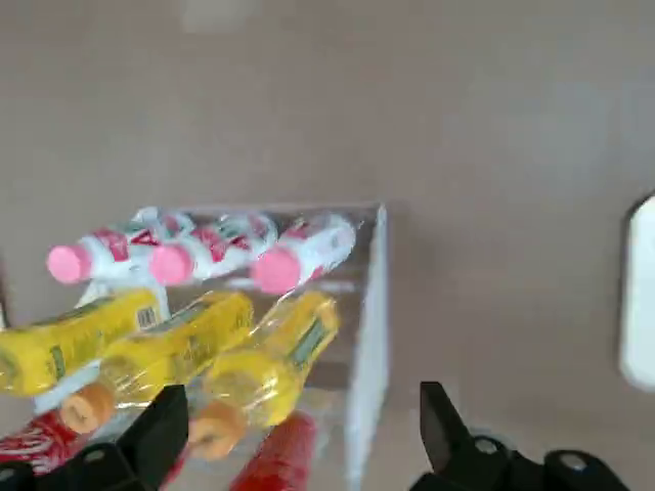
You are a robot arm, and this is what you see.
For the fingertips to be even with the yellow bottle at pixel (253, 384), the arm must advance 111 millimetres.
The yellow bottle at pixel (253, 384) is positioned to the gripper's left.
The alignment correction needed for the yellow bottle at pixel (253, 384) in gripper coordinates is 44 millimetres left and 53 millimetres down.
